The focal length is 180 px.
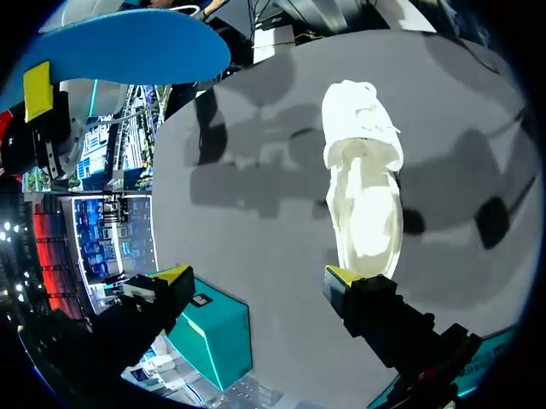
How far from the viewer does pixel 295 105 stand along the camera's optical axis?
304 millimetres

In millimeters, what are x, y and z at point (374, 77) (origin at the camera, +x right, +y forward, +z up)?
(183, 209, 217)

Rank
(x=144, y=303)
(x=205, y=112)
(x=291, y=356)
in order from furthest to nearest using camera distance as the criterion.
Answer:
(x=205, y=112), (x=291, y=356), (x=144, y=303)

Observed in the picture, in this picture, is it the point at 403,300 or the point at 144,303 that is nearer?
the point at 144,303

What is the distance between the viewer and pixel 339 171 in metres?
0.17

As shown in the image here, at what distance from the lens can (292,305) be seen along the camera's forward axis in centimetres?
32.4

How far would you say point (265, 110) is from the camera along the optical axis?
34.4cm

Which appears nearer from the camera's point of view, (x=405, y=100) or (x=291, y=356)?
(x=405, y=100)

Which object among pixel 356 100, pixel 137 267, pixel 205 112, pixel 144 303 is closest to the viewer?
pixel 144 303

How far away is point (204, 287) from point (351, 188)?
471mm

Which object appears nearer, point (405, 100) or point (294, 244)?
point (405, 100)

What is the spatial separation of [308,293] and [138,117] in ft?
8.27

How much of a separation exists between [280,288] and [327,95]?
0.35m

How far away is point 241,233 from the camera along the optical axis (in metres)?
0.40

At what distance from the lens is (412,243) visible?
0.20 meters

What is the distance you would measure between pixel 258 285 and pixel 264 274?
0.04 metres

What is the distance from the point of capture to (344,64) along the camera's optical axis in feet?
0.78

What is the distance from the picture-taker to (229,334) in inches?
13.18

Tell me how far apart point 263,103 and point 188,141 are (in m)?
0.30

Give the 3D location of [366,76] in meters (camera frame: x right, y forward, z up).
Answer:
(0.171, 0.218, 0.221)

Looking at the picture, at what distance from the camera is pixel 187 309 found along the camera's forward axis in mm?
347

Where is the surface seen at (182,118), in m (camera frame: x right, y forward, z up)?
(-0.310, 0.558, 0.316)

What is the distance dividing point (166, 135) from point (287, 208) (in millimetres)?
634
